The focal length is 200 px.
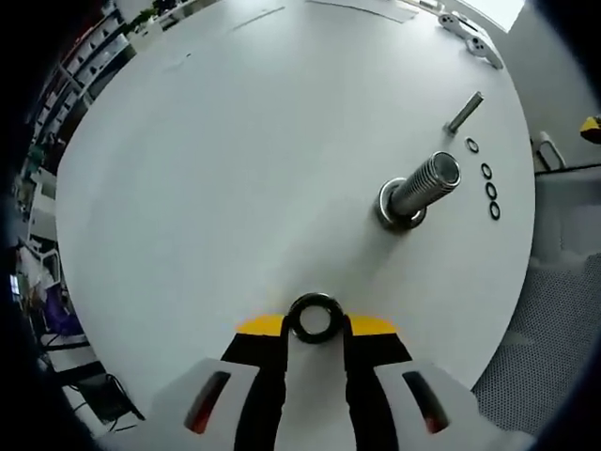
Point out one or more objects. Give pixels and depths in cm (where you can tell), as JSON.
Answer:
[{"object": "metal base flange", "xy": [398, 213], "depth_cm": 12.3}, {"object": "dark ring-shaped washer", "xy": [315, 318]}, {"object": "large threaded stud", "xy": [424, 185], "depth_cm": 8.1}, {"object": "round white table", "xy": [235, 169], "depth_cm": 14.7}]

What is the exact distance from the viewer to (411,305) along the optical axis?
0.410 ft

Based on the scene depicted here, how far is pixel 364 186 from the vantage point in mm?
142

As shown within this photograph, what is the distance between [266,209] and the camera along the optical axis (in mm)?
140

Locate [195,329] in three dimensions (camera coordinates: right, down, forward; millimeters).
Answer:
(-93, 80, 124)

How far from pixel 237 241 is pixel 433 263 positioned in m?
0.148

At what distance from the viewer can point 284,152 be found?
0.487 feet

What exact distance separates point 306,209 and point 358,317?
0.260 feet

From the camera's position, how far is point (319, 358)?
0.392ft

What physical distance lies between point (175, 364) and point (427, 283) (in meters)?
0.228

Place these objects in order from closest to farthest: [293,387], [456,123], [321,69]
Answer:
[293,387] → [456,123] → [321,69]

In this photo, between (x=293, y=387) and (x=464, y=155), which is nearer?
(x=293, y=387)

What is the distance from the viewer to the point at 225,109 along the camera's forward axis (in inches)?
6.32

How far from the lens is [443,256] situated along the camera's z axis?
0.131m

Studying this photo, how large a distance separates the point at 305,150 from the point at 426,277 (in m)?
0.135

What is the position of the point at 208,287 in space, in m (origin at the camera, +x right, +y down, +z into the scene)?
(-0.078, 0.045, 0.130)

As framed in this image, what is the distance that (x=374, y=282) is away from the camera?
129 mm

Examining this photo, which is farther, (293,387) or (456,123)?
(456,123)
